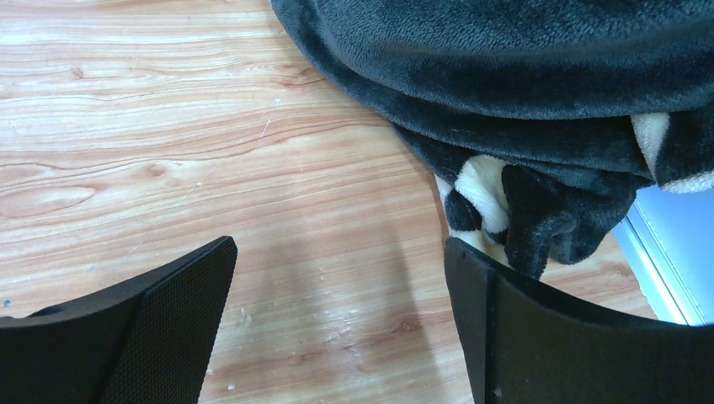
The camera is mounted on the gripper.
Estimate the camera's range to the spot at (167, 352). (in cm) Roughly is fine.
10 cm
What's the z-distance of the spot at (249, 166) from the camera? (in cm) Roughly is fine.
21 cm
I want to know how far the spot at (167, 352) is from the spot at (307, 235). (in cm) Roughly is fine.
11 cm
